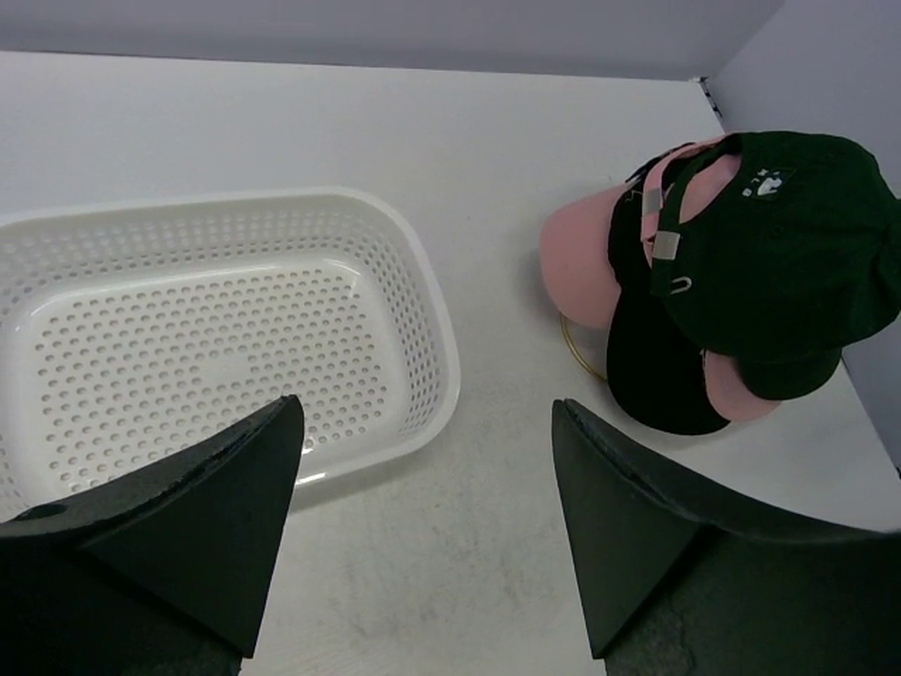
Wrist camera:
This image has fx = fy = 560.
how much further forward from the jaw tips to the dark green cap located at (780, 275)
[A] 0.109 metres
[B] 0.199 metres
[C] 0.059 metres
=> [B] 0.199 metres
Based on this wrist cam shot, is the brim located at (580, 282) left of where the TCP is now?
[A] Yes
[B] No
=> [B] No
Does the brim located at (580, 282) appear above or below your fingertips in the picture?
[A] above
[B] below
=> [A] above
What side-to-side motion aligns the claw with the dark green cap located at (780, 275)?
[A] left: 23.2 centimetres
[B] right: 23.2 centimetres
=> [B] right: 23.2 centimetres
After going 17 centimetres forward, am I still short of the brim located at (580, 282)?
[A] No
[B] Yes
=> [B] Yes
